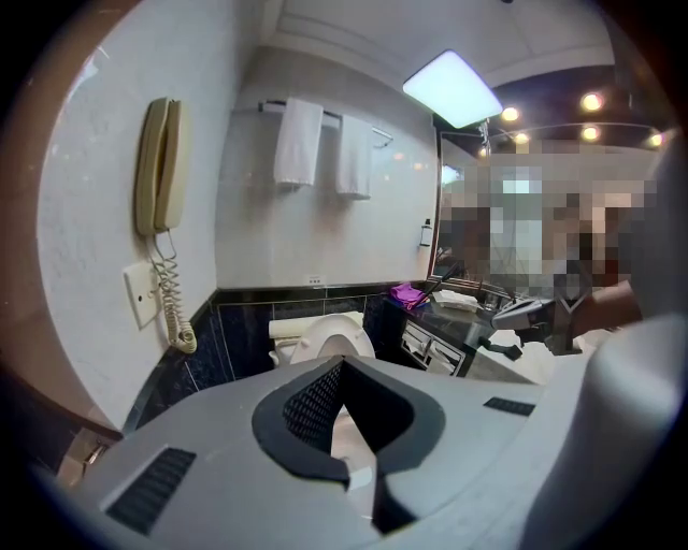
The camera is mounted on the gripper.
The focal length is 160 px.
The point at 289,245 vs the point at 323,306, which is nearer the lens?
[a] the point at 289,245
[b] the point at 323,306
a
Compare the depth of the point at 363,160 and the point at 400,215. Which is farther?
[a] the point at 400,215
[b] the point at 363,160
a
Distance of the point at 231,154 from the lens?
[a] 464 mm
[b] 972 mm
a
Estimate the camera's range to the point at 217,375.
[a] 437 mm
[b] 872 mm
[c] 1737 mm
a
